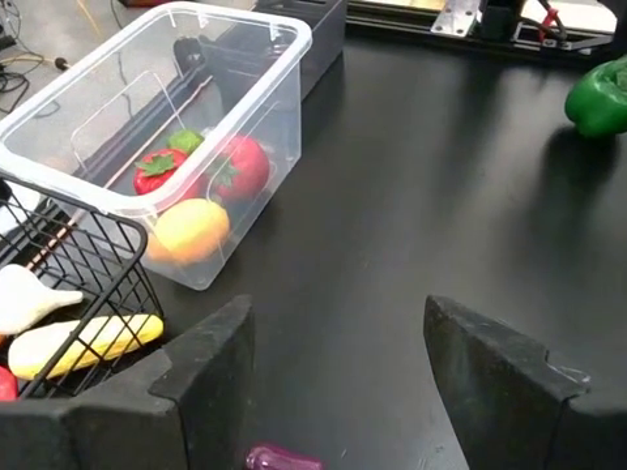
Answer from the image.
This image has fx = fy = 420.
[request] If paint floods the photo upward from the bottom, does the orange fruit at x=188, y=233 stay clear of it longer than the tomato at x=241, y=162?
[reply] No.
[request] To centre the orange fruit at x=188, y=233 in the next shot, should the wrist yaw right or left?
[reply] Left.
